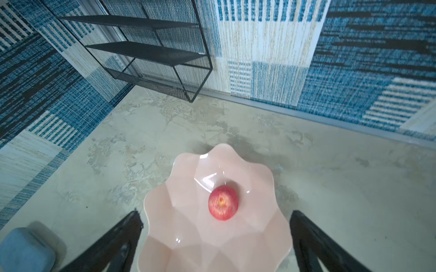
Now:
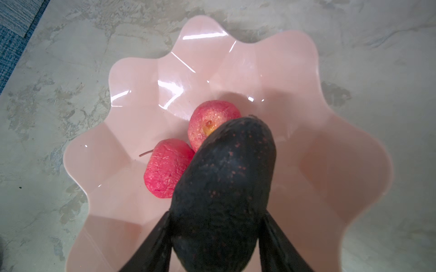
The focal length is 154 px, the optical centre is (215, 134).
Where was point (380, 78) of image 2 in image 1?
[313, 192]
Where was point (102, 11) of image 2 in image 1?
[166, 104]
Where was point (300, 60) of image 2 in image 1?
[267, 179]
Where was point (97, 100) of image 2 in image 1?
[153, 160]
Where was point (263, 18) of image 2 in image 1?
[258, 139]
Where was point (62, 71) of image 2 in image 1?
[133, 134]
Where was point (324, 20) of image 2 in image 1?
[290, 150]
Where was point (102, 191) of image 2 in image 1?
[156, 223]
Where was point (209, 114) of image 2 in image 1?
[222, 194]
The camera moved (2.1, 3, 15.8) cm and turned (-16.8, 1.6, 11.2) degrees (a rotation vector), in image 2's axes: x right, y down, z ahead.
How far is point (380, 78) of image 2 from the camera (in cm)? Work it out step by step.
In image 1: (313, 192)
Lens distortion: small
Corrected for the turn = (313, 192) rotated by (16.8, -1.6, -11.2) degrees = (307, 126)
Disparity in x = 307 - 380 = -73 px
Pixels from centre = 307 - 215 = 92 px
Depth = (focal length * move right - pixels from centre * move ahead) / disparity = (154 * 2.1 - 92 * 15.8) / (-73) = (323.4 - 1453.6) / (-73) = -1130.2 / (-73) = 15.5 cm
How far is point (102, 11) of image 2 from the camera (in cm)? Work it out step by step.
In image 1: (166, 104)
Lens distortion: small, but non-square pixels can throw off triangulation
Depth by eye ≈ 30.9 cm
